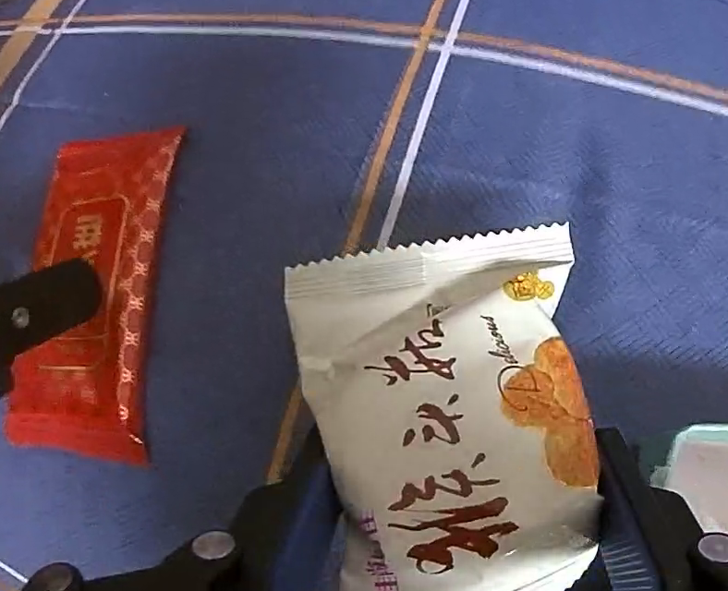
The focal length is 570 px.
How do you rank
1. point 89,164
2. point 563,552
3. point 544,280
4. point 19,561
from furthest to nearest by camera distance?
point 89,164 → point 19,561 → point 544,280 → point 563,552

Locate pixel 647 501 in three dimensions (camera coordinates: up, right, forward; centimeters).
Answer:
(-3.5, 4.6, 8.2)

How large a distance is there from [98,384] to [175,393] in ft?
0.087

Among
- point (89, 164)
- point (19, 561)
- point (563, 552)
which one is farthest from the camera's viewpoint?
point (89, 164)

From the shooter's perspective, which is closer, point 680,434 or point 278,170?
point 680,434

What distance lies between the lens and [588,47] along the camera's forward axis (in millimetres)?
183

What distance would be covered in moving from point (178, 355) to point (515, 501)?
0.115 meters

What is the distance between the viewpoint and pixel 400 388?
0.107 metres

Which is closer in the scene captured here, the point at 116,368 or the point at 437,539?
the point at 437,539

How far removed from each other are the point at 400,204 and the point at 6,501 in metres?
0.172

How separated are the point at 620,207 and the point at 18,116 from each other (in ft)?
0.849

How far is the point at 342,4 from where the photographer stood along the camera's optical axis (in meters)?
0.208

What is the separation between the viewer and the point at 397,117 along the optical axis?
184 millimetres

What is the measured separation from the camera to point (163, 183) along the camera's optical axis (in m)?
0.183

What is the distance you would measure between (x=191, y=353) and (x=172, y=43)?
0.137m

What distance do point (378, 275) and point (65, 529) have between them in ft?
0.445

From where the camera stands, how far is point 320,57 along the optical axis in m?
0.199

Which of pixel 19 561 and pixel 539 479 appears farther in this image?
pixel 19 561

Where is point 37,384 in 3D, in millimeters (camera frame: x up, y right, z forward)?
(-29, -111, 167)

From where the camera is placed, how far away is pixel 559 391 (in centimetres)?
10.1

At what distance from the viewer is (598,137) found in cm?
17.0

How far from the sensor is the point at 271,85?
19.8 centimetres

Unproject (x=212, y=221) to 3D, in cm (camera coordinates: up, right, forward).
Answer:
(2.4, -5.0, 18.3)
